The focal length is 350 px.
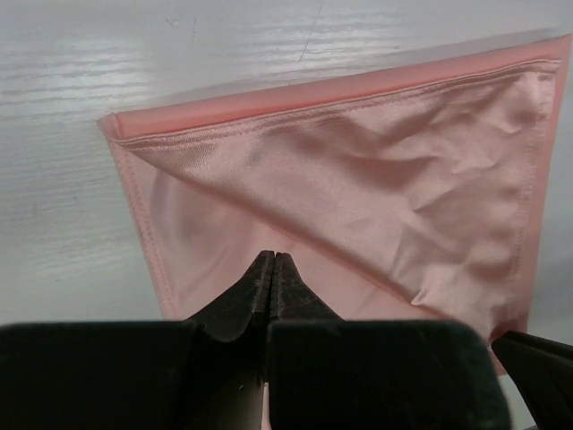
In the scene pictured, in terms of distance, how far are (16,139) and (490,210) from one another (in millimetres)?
269

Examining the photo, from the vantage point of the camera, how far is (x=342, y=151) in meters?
0.188

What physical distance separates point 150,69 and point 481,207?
21.1 centimetres

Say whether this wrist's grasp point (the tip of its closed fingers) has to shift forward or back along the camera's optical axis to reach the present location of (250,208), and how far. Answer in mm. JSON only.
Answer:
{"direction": "forward", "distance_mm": 36}

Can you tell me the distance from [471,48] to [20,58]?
217mm

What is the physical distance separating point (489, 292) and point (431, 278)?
63 millimetres

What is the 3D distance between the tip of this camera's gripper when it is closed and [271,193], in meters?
0.047

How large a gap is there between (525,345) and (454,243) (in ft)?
0.297

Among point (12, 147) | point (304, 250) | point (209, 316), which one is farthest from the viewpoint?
point (304, 250)

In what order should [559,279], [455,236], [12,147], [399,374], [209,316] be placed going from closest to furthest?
1. [399,374]
2. [209,316]
3. [12,147]
4. [455,236]
5. [559,279]

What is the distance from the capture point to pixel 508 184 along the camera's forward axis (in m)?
0.231

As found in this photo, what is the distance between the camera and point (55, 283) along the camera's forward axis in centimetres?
17.8

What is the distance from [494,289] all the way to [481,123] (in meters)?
0.131

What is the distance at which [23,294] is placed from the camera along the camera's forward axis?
0.175m

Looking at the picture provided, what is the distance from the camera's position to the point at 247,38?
16.0cm

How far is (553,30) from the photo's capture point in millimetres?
199

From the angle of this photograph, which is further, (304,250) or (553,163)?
(553,163)

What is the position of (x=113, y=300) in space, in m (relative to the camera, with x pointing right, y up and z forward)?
(-0.095, -0.044, 0.189)

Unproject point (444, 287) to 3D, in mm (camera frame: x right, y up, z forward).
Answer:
(109, -47, 245)

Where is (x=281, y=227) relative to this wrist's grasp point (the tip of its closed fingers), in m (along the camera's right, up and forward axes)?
(0.002, 0.012, 0.046)

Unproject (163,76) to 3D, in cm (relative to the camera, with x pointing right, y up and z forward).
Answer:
(-5.6, 6.4, 15.6)

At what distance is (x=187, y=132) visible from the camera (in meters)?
0.164

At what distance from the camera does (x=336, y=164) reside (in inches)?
7.50

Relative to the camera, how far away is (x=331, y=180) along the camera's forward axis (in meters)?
0.194

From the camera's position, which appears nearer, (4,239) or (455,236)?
(4,239)

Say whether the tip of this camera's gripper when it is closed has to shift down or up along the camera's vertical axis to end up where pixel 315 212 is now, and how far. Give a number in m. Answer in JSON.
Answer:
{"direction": "up", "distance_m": 0.020}

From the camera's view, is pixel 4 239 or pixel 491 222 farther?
pixel 491 222
